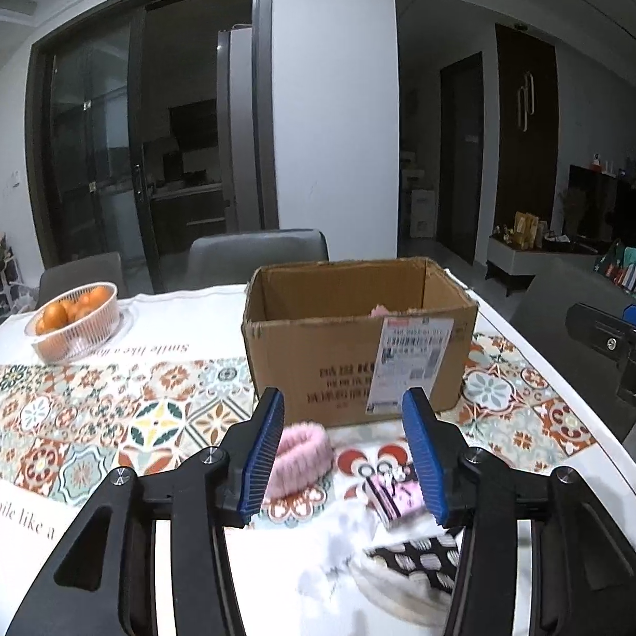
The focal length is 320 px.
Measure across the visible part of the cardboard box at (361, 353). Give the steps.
Actual size: about 20.1 cm
Opposite edges: (357, 261), (364, 422)
Apparent size = sqrt((364 - 357)^2 + (422 - 261)^2) = 161 px
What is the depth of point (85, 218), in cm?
133.8
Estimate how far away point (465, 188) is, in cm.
281.2
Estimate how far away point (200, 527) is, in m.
0.053
